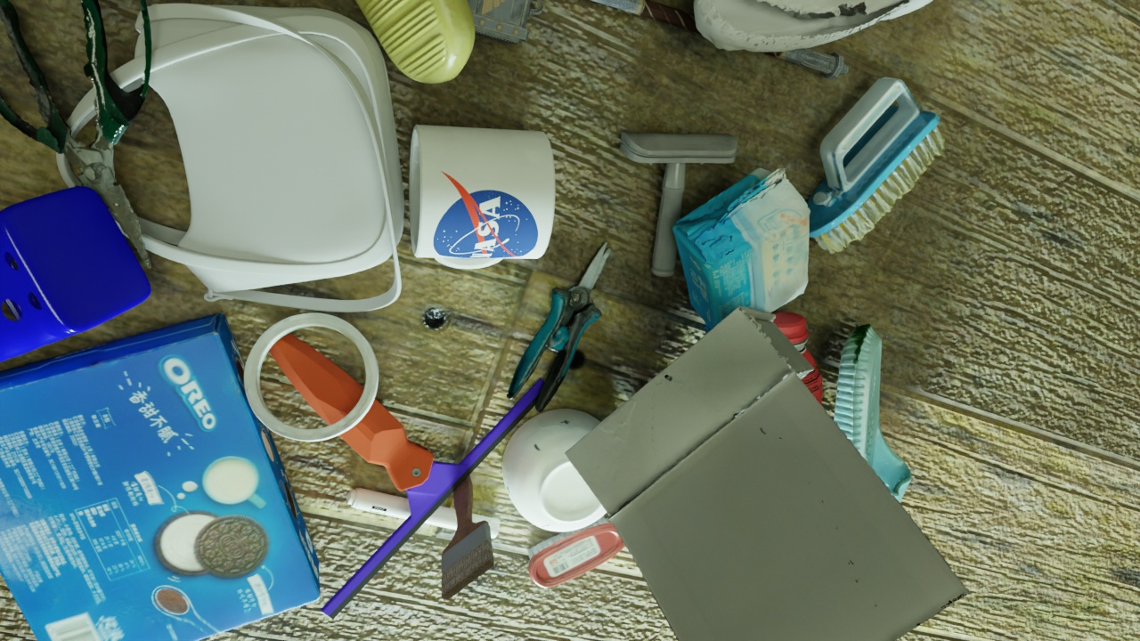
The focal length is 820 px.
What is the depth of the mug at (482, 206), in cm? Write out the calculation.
Edges: (409, 197), (555, 197)
Physical size ≈ 10.6 cm
Size in the image = 555 - 409 = 146 px
Distance from the camera = focal length · physical size / size in the image = 820 · 10.6 / 146 = 59.5 cm
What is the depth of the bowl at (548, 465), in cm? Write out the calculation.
Edges: (554, 409), (554, 532)
Physical size ≈ 10.5 cm
Size in the image = 532 - 409 = 123 px
Distance from the camera = focal length · physical size / size in the image = 820 · 10.5 / 123 = 70.0 cm
